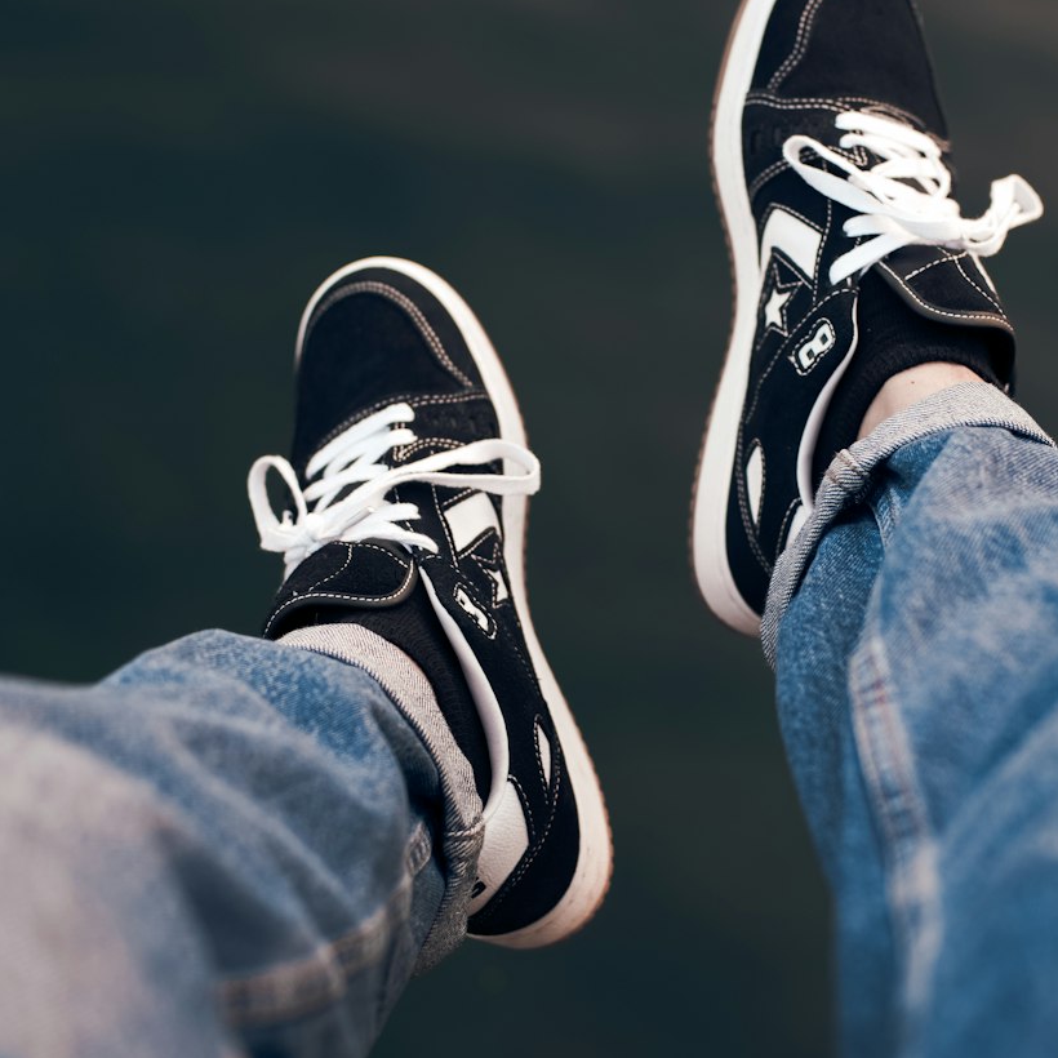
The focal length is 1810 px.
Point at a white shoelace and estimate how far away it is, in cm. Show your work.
Position in the image: (373, 488)
Edge pixels: (253, 515), (536, 457)
Span in the image = sqrt((536 - 253)^2 + (515 - 457)^2) = 289 px
Actual span ≈ 10.8 cm
Depth = focal length * actual span / span in the image = 1810 * 10.8 / 289 = 67.6 cm
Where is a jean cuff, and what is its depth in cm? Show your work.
Position in the image: (443, 759)
Edge pixels: (361, 623), (466, 937)
Span in the image = sqrt((466 - 361)^2 + (937 - 623)^2) = 331 px
Actual span ≈ 10.0 cm
Depth = focal length * actual span / span in the image = 1810 * 10.0 / 331 = 54.7 cm
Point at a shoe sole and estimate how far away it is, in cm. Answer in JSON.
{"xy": [743, 265], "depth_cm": 73.0}
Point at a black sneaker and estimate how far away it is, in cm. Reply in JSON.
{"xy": [831, 244], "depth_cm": 68.5}
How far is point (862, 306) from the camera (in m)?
0.64
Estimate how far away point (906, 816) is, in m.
0.42
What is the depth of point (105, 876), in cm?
36.5
